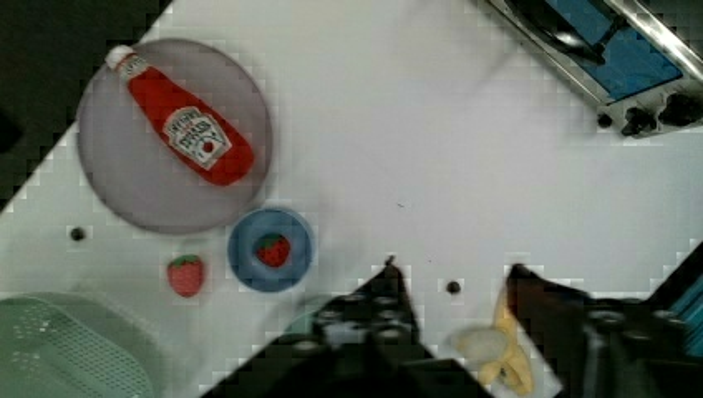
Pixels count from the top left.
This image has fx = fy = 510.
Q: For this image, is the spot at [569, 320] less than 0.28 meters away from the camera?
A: Yes.
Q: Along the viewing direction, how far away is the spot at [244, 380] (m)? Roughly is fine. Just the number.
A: 0.10
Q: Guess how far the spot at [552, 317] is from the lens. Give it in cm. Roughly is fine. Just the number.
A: 13
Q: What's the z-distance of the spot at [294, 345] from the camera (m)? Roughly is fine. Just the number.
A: 0.11
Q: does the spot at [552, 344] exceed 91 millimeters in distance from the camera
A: Yes.
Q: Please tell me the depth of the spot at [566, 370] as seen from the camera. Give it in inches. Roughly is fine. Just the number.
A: 5
